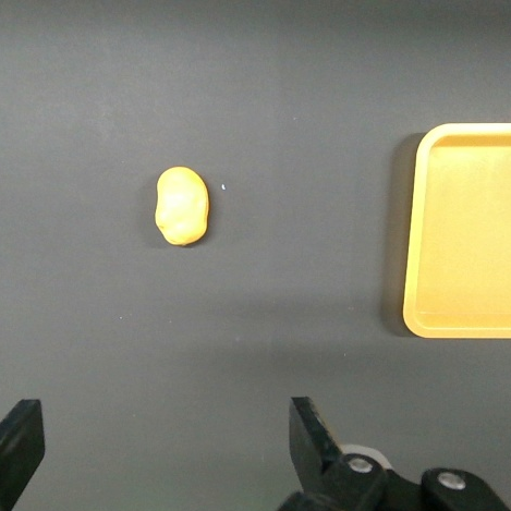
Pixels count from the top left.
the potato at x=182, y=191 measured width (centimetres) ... 6.2
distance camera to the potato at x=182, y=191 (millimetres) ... 501
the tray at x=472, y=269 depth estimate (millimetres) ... 544
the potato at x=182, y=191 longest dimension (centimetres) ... 9.3
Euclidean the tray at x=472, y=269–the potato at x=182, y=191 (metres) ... 0.389
